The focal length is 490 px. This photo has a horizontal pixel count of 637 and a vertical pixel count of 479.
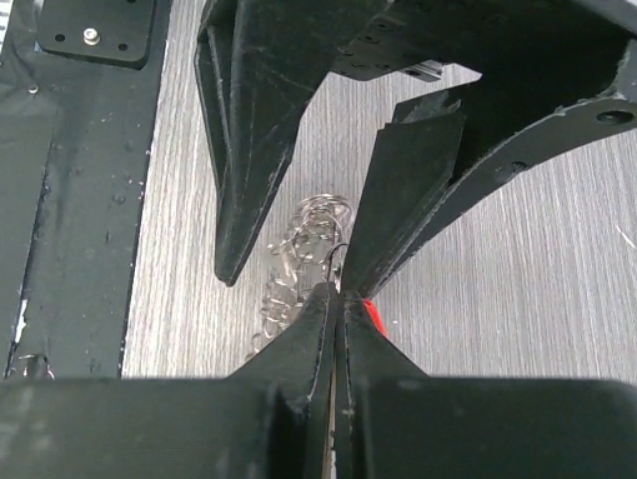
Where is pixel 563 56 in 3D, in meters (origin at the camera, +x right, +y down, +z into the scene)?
(0.056, -0.042, 0.109)

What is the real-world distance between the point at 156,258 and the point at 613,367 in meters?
0.34

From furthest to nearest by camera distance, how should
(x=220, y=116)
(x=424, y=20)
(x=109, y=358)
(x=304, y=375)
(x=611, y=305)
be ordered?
(x=611, y=305), (x=109, y=358), (x=220, y=116), (x=424, y=20), (x=304, y=375)

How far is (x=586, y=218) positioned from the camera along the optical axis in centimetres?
38.4

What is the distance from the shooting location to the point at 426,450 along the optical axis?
31 mm

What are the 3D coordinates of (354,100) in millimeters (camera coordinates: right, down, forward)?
(27, -106, 373)

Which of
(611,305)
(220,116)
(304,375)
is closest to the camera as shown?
(304,375)

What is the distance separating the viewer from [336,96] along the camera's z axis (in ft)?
1.22

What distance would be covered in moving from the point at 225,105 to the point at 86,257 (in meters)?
0.20

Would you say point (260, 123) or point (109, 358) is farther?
point (109, 358)

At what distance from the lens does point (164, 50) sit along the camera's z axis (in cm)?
35.6

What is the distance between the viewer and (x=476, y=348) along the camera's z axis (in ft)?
1.11

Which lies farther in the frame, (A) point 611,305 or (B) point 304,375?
(A) point 611,305

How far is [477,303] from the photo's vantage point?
347 millimetres

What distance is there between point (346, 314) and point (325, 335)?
0.048ft

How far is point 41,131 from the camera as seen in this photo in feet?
1.06

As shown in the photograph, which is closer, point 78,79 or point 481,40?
point 481,40

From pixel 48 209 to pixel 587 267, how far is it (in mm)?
386

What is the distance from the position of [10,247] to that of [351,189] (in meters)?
0.22

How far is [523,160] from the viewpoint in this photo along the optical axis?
5.02 inches

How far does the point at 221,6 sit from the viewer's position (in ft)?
0.40

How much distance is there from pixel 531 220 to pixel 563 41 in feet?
0.96

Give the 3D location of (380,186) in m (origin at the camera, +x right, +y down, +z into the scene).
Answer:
(0.022, -0.019, 0.174)
